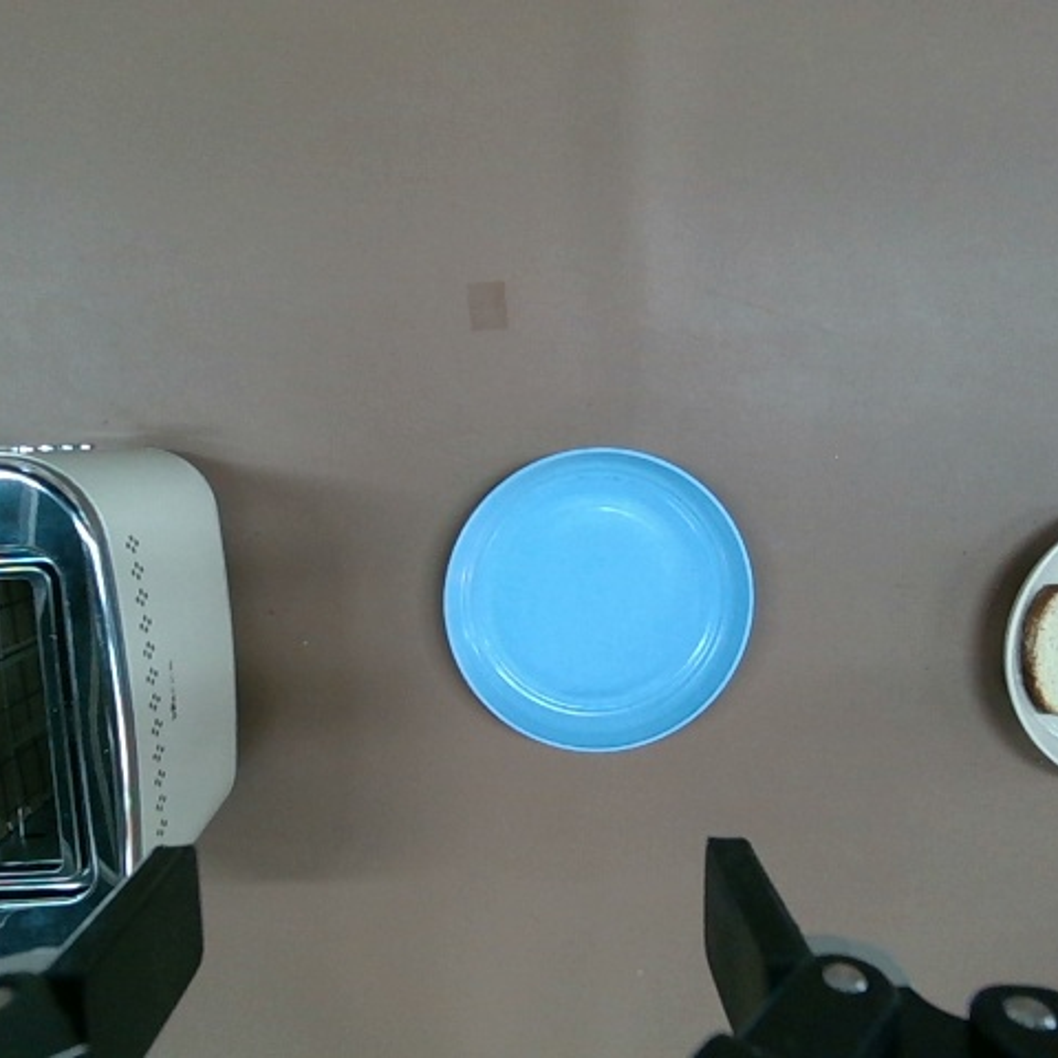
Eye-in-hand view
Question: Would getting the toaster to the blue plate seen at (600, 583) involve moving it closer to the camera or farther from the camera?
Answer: Farther.

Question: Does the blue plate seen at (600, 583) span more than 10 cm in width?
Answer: Yes.

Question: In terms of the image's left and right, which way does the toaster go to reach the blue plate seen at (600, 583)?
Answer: Right.

